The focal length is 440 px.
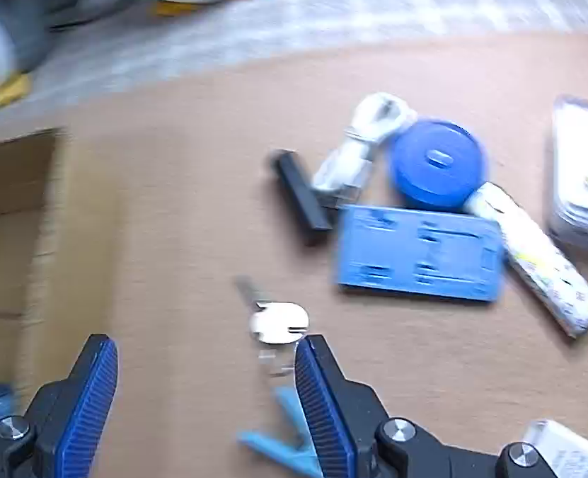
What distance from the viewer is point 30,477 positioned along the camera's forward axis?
0.193 feet

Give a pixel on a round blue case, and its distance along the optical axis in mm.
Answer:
(439, 161), 211 mm

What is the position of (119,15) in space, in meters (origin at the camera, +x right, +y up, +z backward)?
(-0.162, 0.222, -0.364)

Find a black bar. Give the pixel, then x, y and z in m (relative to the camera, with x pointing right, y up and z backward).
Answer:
(301, 194), at (0.004, 0.022, -0.220)

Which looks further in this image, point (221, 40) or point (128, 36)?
point (128, 36)

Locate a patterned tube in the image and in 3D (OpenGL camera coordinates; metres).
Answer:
[541,261], at (0.118, -0.011, -0.182)

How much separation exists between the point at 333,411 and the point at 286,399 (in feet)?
0.36

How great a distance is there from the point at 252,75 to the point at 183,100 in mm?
52

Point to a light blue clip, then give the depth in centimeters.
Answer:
(281, 451), 17.6 centimeters

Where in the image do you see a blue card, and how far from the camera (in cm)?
(418, 253), 19.8 cm

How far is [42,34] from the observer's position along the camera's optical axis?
0.35m

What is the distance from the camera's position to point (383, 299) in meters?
0.20

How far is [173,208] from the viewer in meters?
0.25

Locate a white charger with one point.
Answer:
[574, 467]

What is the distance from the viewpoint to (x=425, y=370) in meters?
0.19

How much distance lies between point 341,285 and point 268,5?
233mm

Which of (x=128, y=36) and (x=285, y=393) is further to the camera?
(x=128, y=36)

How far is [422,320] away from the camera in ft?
0.65

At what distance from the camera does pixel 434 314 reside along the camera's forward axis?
19.7 centimetres

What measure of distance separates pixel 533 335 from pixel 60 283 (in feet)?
0.73

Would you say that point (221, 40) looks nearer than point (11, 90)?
Yes

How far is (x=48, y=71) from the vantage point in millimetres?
358

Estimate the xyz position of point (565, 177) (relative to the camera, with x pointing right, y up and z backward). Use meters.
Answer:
(0.134, 0.028, -0.181)
